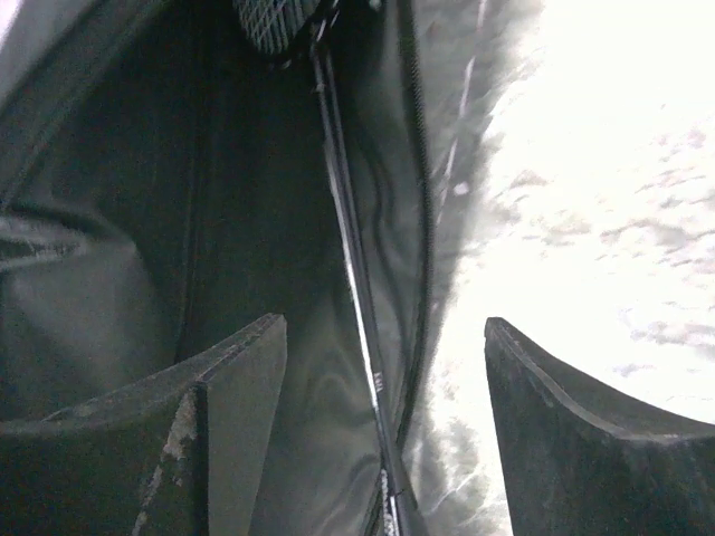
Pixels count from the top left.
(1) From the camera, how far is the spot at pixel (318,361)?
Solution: 0.289m
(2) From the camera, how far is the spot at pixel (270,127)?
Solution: 0.283m
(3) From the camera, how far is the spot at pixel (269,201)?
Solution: 0.289m
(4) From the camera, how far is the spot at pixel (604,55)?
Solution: 0.190m
